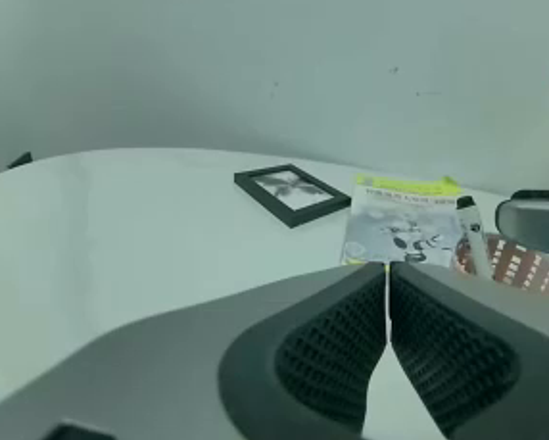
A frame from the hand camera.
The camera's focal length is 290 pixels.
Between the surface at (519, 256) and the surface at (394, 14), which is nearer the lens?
The surface at (519, 256).
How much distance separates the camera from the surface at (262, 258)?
0.351 m.
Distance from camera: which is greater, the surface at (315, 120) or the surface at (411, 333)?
The surface at (315, 120).
